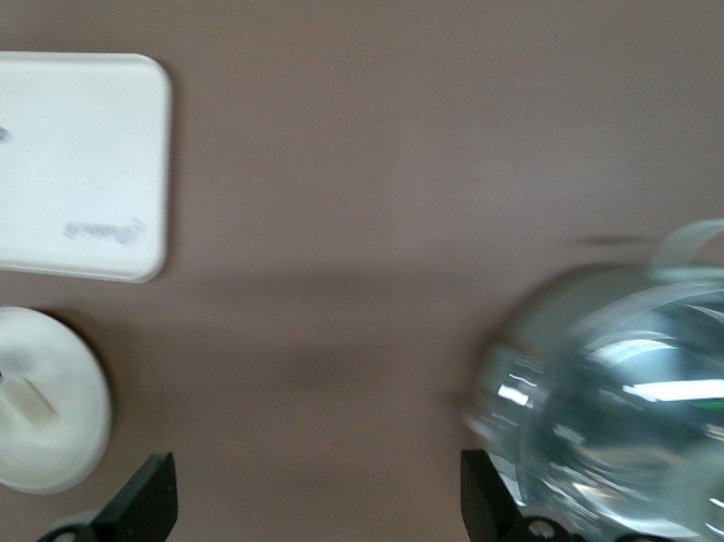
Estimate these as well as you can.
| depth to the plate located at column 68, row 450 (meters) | 0.51 |
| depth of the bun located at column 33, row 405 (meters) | 0.51 |
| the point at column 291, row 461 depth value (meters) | 0.48 |
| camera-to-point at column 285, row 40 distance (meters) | 0.45 |
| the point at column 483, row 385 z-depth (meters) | 0.43 |
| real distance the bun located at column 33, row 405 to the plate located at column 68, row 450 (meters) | 0.06 |
